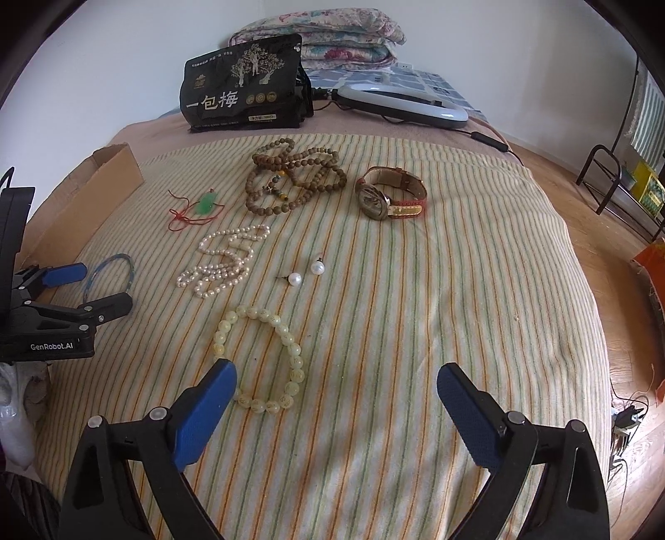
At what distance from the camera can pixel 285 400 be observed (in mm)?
120

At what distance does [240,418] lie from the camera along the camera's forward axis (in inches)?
4.54

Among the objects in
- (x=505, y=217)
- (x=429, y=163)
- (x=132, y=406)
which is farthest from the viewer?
(x=429, y=163)

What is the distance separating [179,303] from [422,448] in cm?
17.3

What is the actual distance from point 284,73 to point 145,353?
0.370m

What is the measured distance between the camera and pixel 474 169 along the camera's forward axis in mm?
242

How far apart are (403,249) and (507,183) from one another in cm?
19.6

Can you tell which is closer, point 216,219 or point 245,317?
point 245,317

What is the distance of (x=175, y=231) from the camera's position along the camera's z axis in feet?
0.629

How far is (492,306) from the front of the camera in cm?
15.2

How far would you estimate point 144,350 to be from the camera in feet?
0.437

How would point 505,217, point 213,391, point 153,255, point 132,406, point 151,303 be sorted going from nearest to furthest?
1. point 213,391
2. point 132,406
3. point 151,303
4. point 153,255
5. point 505,217

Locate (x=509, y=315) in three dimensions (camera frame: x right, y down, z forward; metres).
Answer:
(0.123, 0.019, 0.147)

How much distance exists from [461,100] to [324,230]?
31.28 inches

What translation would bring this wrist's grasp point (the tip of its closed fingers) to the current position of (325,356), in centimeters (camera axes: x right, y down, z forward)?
(-0.6, 0.1, 0.7)

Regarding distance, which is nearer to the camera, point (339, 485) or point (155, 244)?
point (339, 485)

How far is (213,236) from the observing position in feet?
0.613

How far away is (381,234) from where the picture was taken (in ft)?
0.609

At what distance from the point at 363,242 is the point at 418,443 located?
0.441 feet

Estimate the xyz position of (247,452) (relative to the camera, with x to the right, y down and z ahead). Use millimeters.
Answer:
(-44, 83, 105)

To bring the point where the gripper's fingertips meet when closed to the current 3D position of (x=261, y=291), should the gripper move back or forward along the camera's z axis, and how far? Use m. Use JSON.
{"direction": "forward", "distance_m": 0.030}

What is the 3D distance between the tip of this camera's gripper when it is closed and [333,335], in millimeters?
17

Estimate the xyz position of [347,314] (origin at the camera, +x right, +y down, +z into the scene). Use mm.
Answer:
(8, 16, 150)

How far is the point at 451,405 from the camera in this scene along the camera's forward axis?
8.8 cm

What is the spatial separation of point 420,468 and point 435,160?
0.294 m

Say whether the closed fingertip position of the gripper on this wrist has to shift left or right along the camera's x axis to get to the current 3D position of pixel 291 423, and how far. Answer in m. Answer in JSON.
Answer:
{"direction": "left", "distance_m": 0.023}
